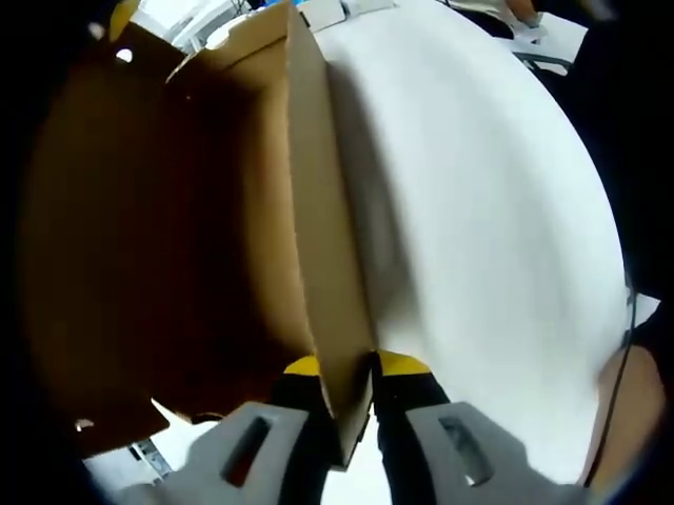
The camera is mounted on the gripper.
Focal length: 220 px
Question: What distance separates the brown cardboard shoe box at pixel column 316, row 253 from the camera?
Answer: 0.078 m

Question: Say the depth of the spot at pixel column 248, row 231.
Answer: 0.165 m

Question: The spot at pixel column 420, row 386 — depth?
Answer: 0.070 m

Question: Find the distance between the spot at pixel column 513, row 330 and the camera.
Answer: 0.116 m

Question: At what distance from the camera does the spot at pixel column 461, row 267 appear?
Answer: 0.129 m

